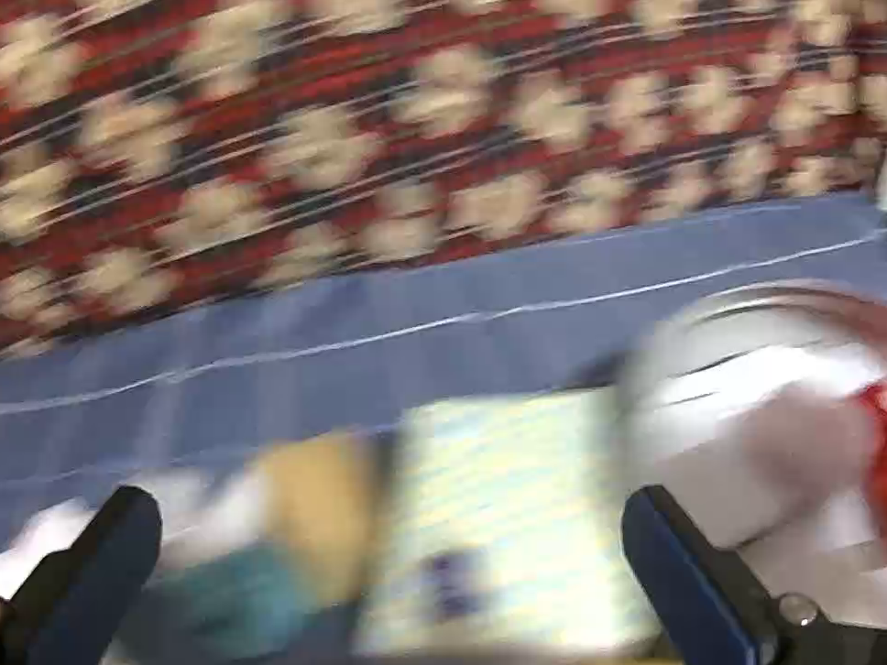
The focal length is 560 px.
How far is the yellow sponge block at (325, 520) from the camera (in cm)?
23.5
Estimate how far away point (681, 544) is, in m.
0.09
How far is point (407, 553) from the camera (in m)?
0.20
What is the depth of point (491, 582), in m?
0.18
